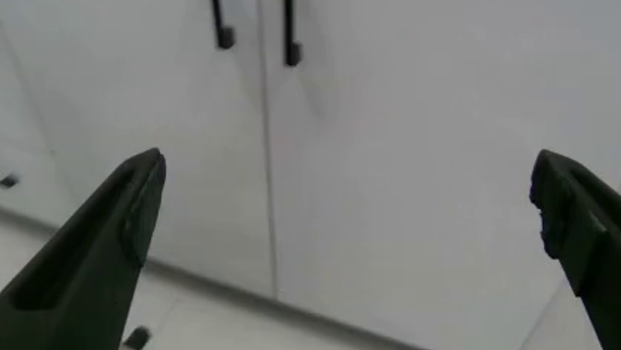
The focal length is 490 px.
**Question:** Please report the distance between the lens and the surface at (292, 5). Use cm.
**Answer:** 46.0

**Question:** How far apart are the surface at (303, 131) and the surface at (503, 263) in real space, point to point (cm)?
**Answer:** 29.7

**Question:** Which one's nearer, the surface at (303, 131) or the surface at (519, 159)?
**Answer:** surface at (519, 159)

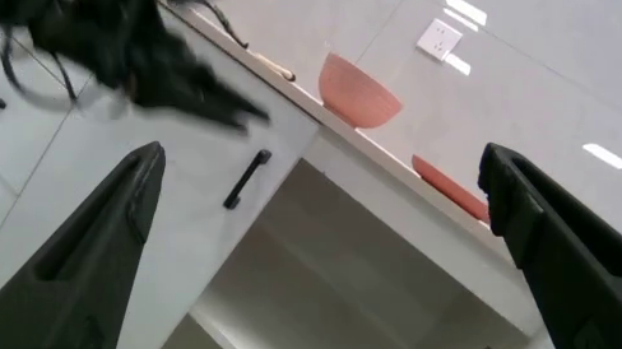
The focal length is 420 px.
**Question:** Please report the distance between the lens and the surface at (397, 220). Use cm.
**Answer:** 53.6

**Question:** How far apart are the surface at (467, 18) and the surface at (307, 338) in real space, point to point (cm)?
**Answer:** 86.4

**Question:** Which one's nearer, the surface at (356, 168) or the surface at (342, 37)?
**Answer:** surface at (356, 168)

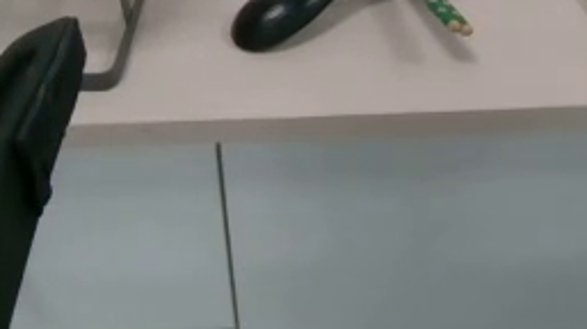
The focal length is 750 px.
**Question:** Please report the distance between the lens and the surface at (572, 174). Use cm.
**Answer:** 44.5

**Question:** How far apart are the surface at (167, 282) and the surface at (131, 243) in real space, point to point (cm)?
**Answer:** 5.0

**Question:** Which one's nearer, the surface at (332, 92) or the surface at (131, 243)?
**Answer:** surface at (332, 92)

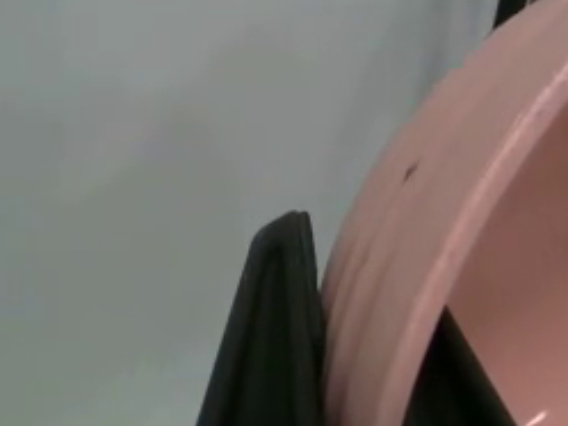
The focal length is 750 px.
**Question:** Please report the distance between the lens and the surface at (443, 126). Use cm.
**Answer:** 9.1

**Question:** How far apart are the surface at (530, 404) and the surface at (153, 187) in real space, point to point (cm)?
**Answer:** 13.4

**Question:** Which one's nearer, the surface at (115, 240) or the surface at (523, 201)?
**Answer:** surface at (523, 201)

